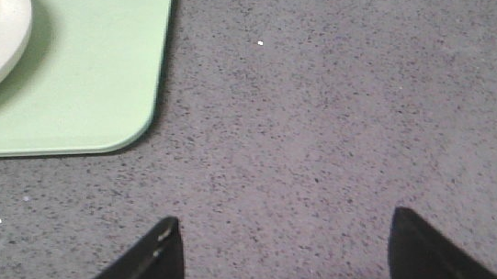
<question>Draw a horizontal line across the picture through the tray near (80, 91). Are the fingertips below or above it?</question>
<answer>The fingertips appear below the tray near (80, 91) in the picture.</answer>
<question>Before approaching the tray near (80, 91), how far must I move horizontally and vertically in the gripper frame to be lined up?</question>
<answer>You'd move 167 millimetres to the left and 34 millimetres down.</answer>
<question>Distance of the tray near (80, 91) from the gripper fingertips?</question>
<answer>It's 304 millimetres.</answer>
